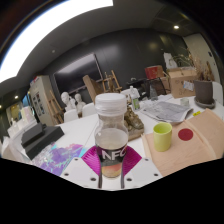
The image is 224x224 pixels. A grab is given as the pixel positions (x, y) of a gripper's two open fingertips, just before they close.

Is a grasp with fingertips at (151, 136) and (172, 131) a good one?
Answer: Yes

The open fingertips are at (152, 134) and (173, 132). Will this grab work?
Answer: Yes

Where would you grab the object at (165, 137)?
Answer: [[152, 134], [173, 132]]

